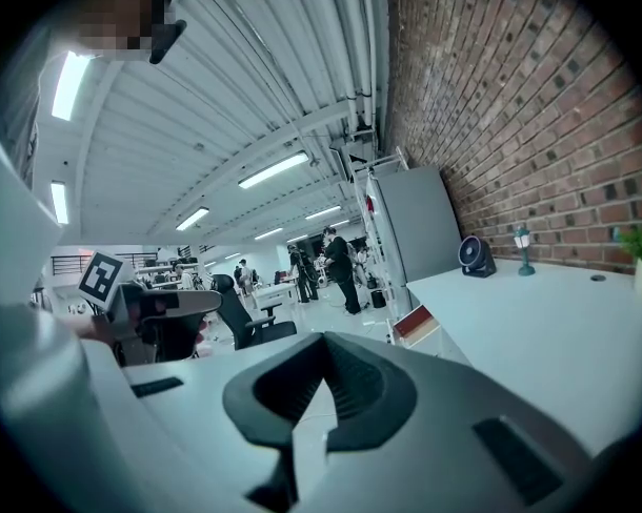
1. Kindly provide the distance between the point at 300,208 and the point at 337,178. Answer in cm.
120.8 cm
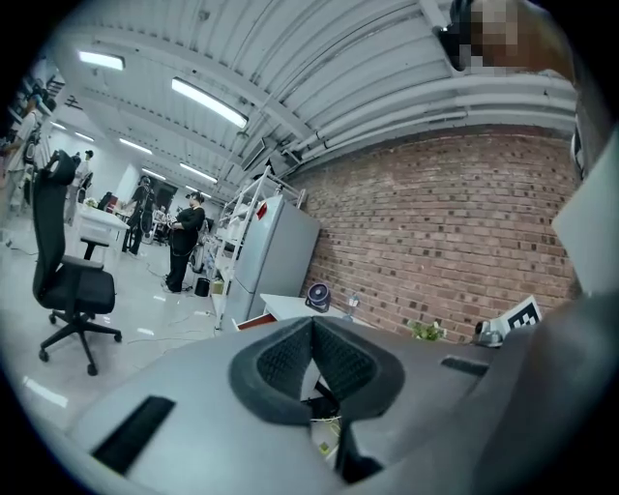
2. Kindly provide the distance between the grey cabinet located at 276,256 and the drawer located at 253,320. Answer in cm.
52.3 cm
